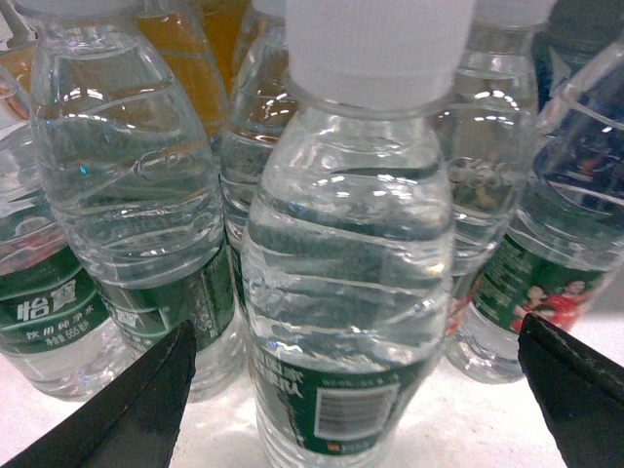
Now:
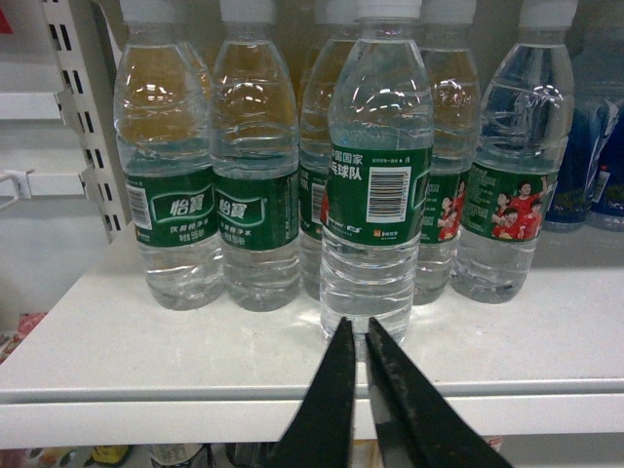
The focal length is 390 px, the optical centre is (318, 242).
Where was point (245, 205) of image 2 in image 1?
[135, 315]
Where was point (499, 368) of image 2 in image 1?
out of view
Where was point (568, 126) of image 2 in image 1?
out of view
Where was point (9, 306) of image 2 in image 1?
out of view
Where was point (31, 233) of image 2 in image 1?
out of view
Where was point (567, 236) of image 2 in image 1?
hidden
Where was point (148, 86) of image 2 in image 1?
out of view
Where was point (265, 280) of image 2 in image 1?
hidden
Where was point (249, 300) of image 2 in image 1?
hidden
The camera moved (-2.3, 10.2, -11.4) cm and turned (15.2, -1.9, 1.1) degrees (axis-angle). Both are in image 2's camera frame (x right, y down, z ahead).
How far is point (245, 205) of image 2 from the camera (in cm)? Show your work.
In image 1: (135, 315)
Lens distortion: small
With the camera's turn undone = (135, 315) rotated by (-15.2, 1.9, -1.1) degrees = (137, 432)
Shift in y = 432 − 205 = 227 px
Pixels from centre = 432 − 242 = 190 px
Depth = (focal length × move down − pixels from centre × move ahead) / shift = (390 × 10.2 − 190 × (-11.4)) / 227 = (3978 − (-2166)) / 227 = 6144 / 227 = 27.1 cm
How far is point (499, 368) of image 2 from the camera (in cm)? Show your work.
In image 1: out of view, so can't triangulate
Depth by eye ≈ 26.7 cm
